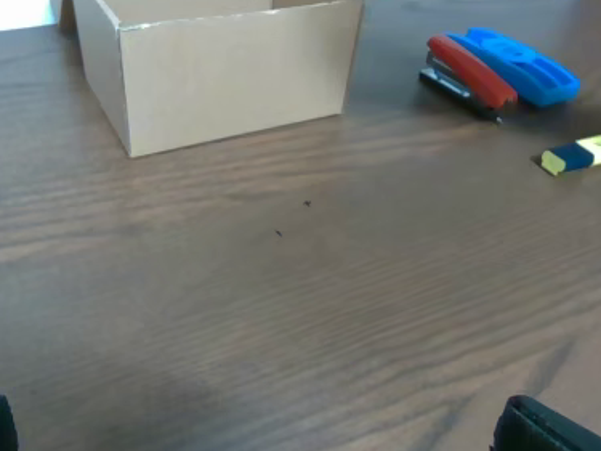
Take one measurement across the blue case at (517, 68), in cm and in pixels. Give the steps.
Real size ≈ 12.9 cm
Opposite edges: (457, 34), (571, 99)
Size in the image = √((571 − 457)² + (99 − 34)²) = 131 px
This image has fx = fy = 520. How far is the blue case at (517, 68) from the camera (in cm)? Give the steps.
Depth = focal length × real size / size in the image = 520 × 12.9 / 131 = 51.2 cm
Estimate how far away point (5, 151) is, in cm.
38.5
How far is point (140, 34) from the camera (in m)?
0.326
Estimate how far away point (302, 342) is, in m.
0.280
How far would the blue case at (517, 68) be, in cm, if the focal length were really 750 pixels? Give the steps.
Depth = focal length × real size / size in the image = 750 × 12.9 / 131 = 73.9 cm
